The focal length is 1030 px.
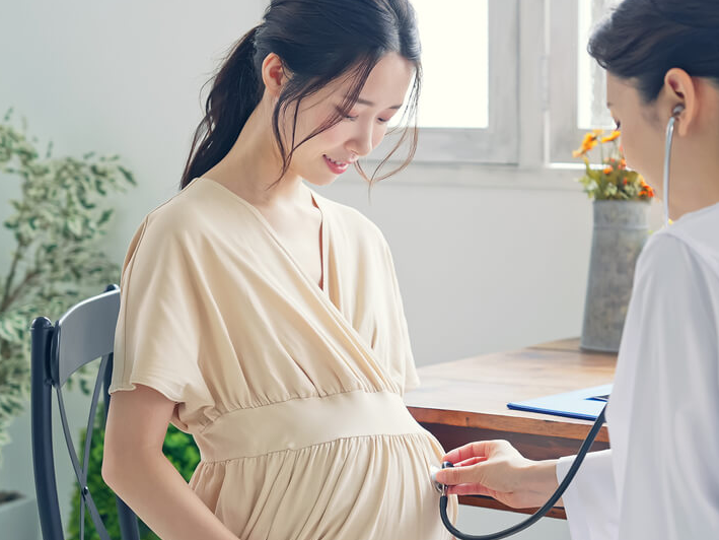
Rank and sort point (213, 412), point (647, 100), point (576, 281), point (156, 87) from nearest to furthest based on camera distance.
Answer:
point (647, 100) < point (213, 412) < point (576, 281) < point (156, 87)

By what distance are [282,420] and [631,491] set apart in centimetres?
50

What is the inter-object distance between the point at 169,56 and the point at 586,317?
57.1 inches

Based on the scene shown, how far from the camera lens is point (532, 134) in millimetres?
2479

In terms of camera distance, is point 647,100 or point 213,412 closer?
point 647,100

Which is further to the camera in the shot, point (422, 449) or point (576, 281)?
point (576, 281)

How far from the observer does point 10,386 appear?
9.73ft

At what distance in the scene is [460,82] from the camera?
2622 millimetres

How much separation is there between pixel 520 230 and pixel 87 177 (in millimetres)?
1245

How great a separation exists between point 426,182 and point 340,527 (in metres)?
1.51

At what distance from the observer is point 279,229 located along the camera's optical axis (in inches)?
52.6

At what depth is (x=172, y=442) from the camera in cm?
257

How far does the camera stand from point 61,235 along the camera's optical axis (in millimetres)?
2988

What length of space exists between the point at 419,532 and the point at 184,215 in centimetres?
48

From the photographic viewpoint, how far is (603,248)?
215 cm

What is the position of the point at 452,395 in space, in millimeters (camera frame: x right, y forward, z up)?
(158, 1740, -212)

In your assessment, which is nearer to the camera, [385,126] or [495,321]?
[385,126]

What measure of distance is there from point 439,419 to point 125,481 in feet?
2.00

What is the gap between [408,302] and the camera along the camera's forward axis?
268cm

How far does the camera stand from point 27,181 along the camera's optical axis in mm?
3001

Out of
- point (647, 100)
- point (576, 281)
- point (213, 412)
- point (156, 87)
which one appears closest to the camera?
point (647, 100)

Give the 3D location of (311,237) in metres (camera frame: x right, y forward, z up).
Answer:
(-0.06, 1.39, 0.04)

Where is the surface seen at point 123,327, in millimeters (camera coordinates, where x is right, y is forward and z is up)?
(-263, 1161, -64)
